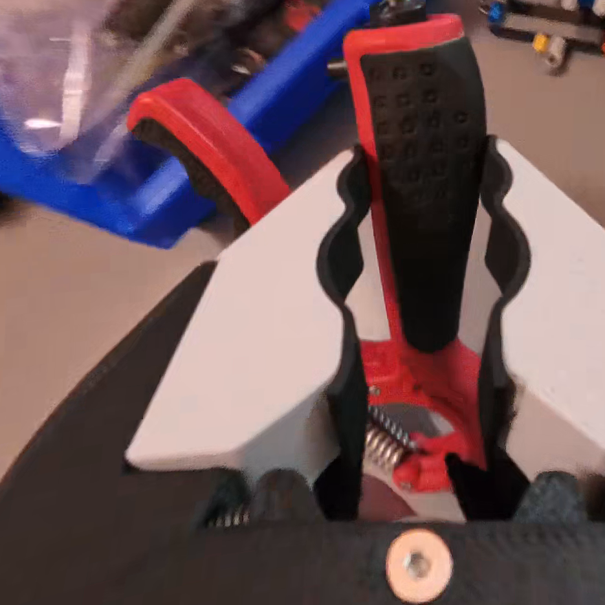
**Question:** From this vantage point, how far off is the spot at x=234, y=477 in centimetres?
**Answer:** 7.0

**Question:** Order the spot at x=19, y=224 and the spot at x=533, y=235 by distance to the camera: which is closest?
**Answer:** spot at x=533, y=235

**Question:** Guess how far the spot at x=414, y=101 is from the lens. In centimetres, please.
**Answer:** 11.4

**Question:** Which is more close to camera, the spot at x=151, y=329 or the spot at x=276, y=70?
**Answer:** spot at x=151, y=329

